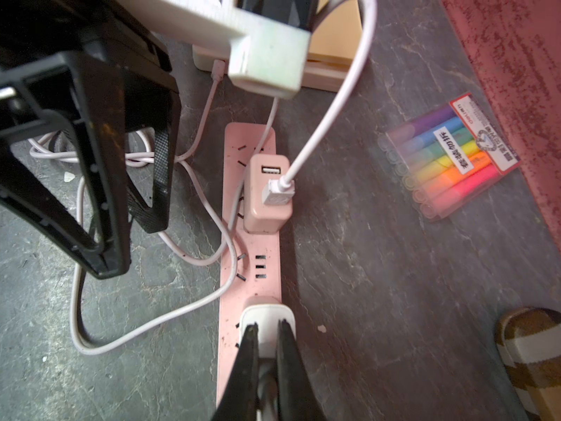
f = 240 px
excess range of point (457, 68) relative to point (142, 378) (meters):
0.17
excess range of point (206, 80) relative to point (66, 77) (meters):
0.17
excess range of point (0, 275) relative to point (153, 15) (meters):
0.06
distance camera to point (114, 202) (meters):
0.08
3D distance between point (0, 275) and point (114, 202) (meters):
0.16
